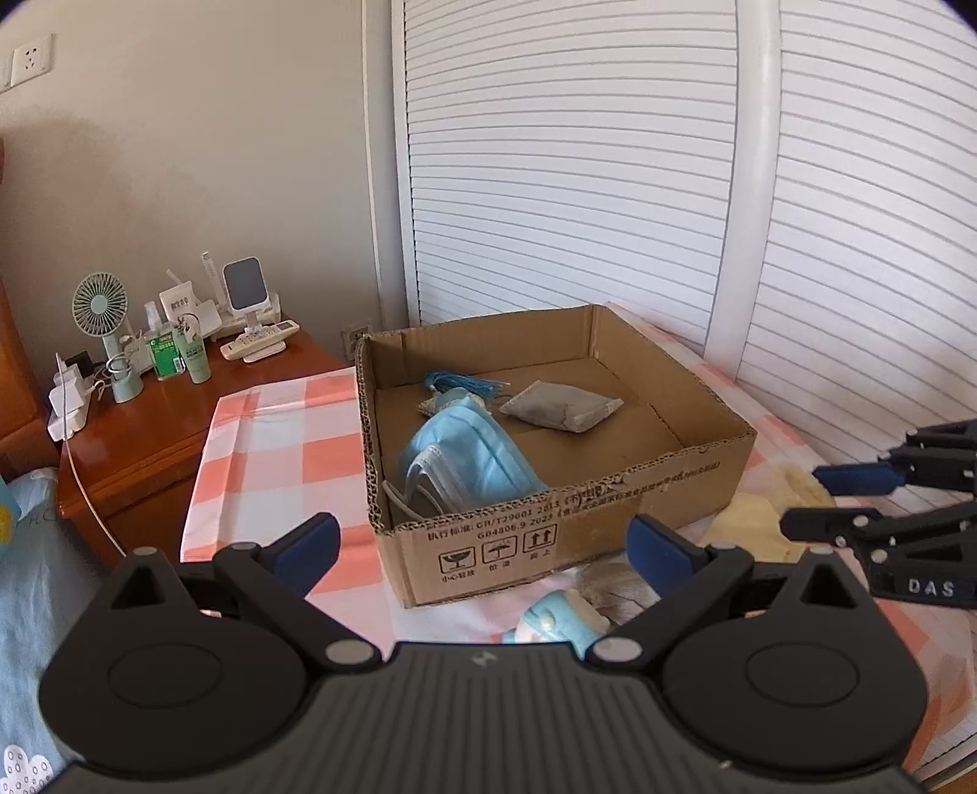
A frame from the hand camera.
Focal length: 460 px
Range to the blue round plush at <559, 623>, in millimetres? 206 millimetres.
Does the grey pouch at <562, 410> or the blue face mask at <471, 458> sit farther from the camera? The grey pouch.
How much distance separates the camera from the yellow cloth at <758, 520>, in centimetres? 28.5 centimetres.
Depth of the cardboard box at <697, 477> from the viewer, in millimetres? 267 millimetres.
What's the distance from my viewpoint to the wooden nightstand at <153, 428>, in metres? 0.513 metres.
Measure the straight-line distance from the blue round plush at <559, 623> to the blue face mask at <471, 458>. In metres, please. 0.107 metres.
